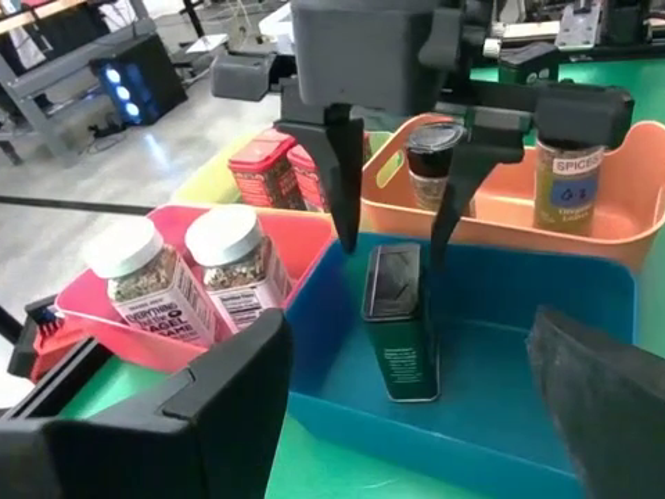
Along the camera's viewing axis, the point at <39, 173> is 3.261 meters out.
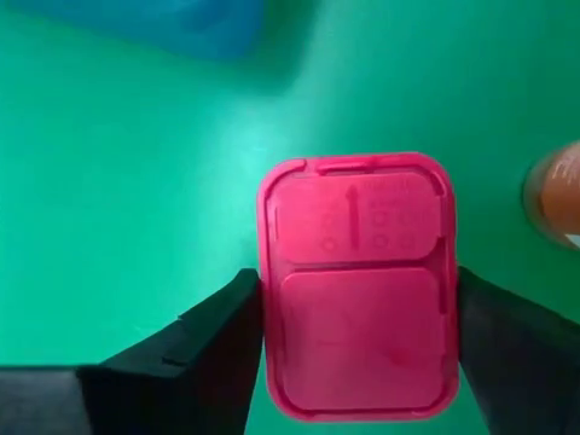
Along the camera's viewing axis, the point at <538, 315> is 0.071 meters out.
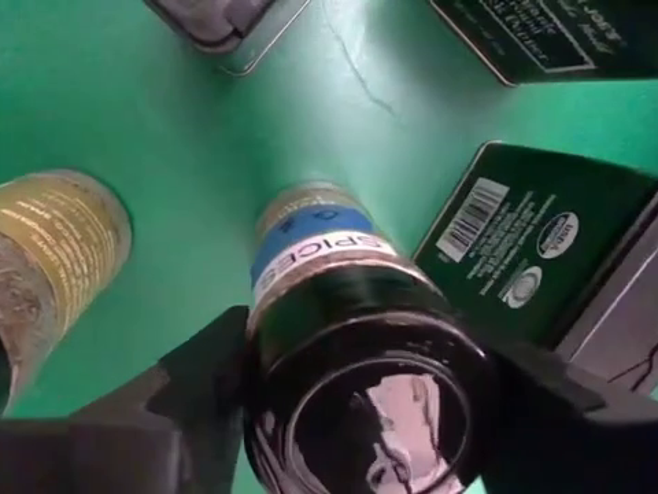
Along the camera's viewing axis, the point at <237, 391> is 0.082 meters out.
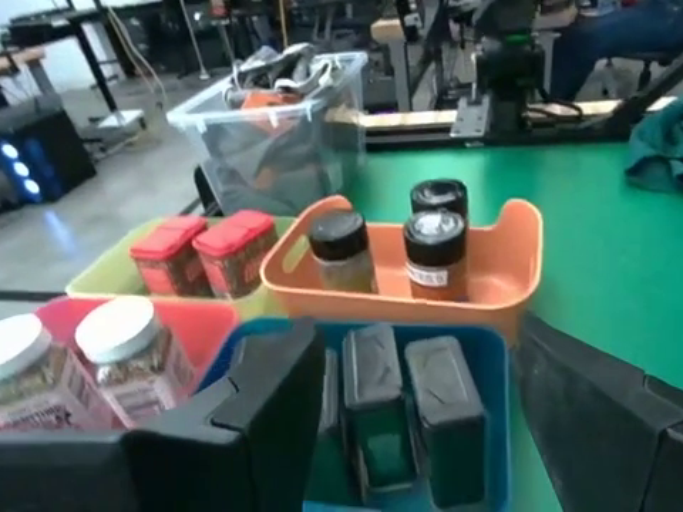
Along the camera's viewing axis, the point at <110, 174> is 3.639 meters out.
